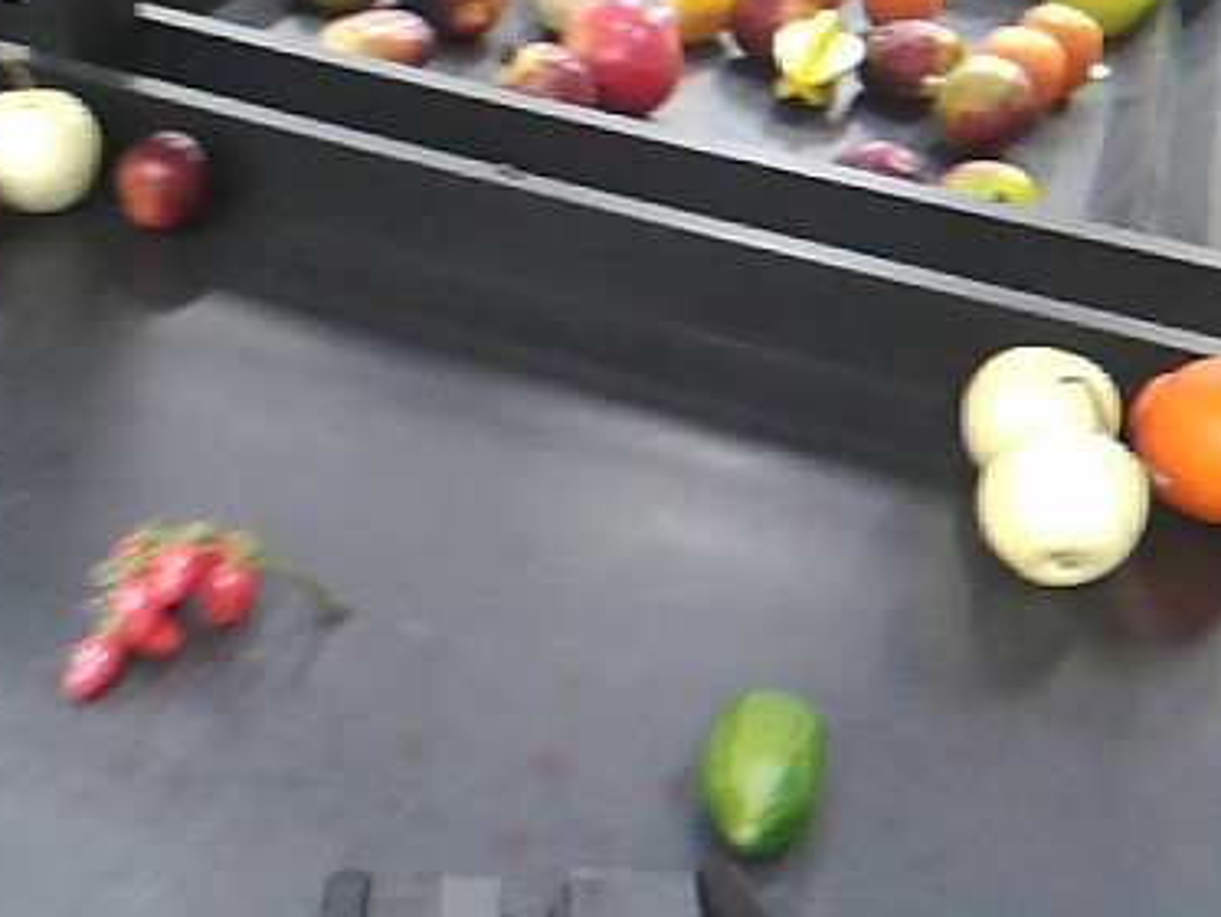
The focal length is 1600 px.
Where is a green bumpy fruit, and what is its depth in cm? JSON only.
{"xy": [764, 758], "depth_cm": 66.2}
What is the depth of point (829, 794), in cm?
71.1
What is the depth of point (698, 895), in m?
0.11
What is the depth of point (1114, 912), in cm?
67.1
